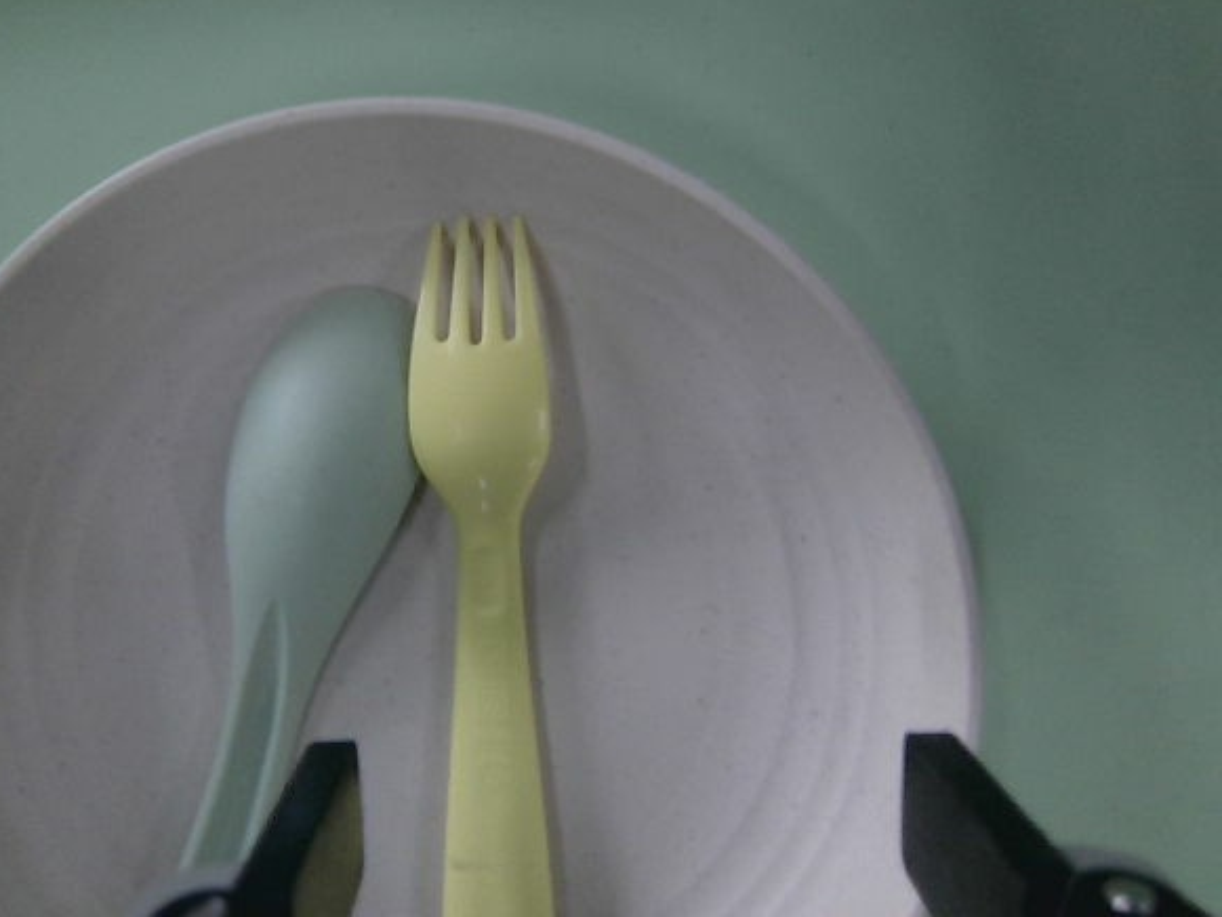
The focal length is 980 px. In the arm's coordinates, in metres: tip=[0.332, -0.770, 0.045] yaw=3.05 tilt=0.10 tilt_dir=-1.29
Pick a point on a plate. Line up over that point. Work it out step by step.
Plate: pixel (747, 564)
Going straight down, the gripper lands at: (621, 701)
Error right in the picture ≈ 0.025 m
Error up in the picture ≈ 0.027 m
Picture right, in the arm's axes = (cos(yaw), sin(yaw)) = (cos(3.05), sin(3.05)) = (-0.996, 0.091)
Picture up, in the arm's axes = (-sin(yaw), cos(yaw)) = (-0.091, -0.996)
Move = error right * picture right + error up * picture up = 0.025 * (-0.996, 0.091) + 0.027 * (-0.091, -0.996) = (-0.027, -0.025) m
Target = tip + move = (0.332, -0.770) + (-0.027, -0.025) = (0.305, -0.795) m
Length of the move = sqrt((-0.027)^2 + (-0.025)^2) = 0.037 m
Lined up before the move (within 0.02 m)? 0.037 >= 0.02, so no
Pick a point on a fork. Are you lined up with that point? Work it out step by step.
Fork: pixel (476, 375)
Going straight down, the gripper lands at: (621, 701)
Error right in the picture ≈ -0.026 m
Error up in the picture ≈ 0.066 m
Picture right, in the arm's axes = (cos(yaw), sin(yaw)) = (cos(3.05), sin(3.05)) = (-0.996, 0.091)
Picture up, in the arm's axes = (-sin(yaw), cos(yaw)) = (-0.091, -0.996)
Move = error right * picture right + error up * picture up = -0.026 * (-0.996, 0.091) + 0.066 * (-0.091, -0.996) = (0.020, -0.068) m
Target = tip + move = (0.332, -0.770) + (0.020, -0.068) = (0.352, -0.838) m
Length of the move = sqrt(0.020^2 + (-0.068)^2) = 0.071 m
Lined up (within 0.02 m)? 0.071 >= 0.02, so no
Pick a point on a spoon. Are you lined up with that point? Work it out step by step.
Spoon: pixel (322, 476)
Going straight down, the gripper lands at: (621, 701)
Error right in the picture ≈ -0.055 m
Error up in the picture ≈ 0.047 m
Picture right, in the arm's axes = (cos(yaw), sin(yaw)) = (cos(3.05), sin(3.05)) = (-0.996, 0.091)
Picture up, in the arm's axes = (-sin(yaw), cos(yaw)) = (-0.091, -0.996)
Move = error right * picture right + error up * picture up = -0.055 * (-0.996, 0.091) + 0.047 * (-0.091, -0.996) = (0.051, -0.052) m
Target = tip + move = (0.332, -0.770) + (0.051, -0.052) = (0.383, -0.822) m
Length of the move = sqrt(0.051^2 + (-0.052)^2) = 0.073 m
Lined up (within 0.02 m)? 0.073 >= 0.02, so no
